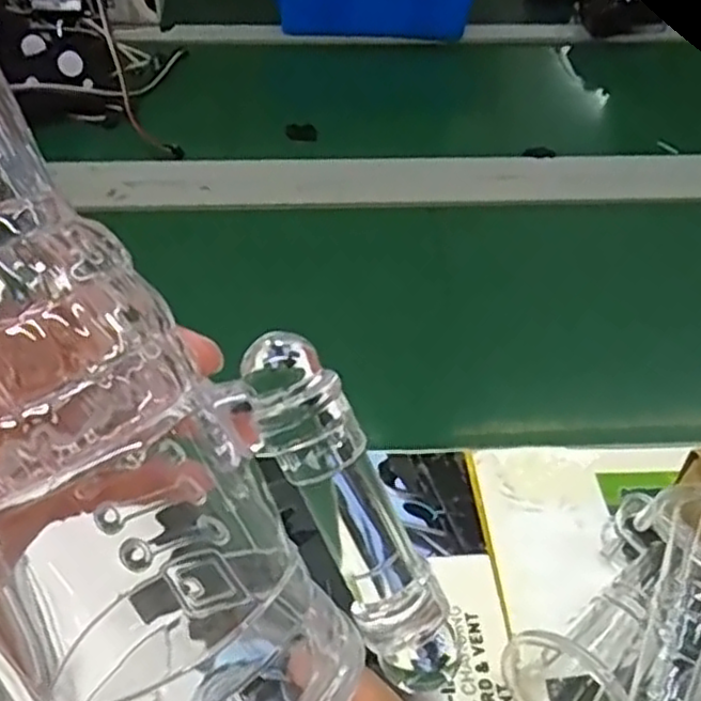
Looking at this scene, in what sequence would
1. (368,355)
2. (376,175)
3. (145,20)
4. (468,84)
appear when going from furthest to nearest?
1. (468,84)
2. (145,20)
3. (368,355)
4. (376,175)

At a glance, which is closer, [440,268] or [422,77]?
[440,268]

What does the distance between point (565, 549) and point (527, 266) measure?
447mm

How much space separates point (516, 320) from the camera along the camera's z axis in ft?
2.98

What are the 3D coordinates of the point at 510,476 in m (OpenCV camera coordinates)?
(0.106, 0.084, 0.515)

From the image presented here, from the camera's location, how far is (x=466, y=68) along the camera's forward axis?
1.08m

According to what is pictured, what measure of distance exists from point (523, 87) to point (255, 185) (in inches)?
20.33

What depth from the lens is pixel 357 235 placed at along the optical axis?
797 mm

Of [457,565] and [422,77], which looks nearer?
[457,565]

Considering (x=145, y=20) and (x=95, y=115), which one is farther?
(x=145, y=20)

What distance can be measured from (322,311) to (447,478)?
1.217 ft

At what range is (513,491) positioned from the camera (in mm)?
507

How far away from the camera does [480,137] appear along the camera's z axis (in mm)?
1139

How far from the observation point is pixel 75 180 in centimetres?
74.3

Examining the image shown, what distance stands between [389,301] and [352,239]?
0.09 m

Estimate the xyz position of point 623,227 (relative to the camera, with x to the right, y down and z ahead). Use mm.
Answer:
(288, -131, 819)

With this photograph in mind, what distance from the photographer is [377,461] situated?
1.705 feet

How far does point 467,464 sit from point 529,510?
49mm

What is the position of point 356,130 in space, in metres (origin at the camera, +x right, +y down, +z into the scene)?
(0.008, -0.316, 1.098)

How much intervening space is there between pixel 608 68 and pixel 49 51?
2.419 feet

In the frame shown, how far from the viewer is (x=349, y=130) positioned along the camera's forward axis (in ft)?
3.59

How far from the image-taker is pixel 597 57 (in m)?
1.07

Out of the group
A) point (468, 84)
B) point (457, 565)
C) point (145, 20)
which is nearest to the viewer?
point (457, 565)
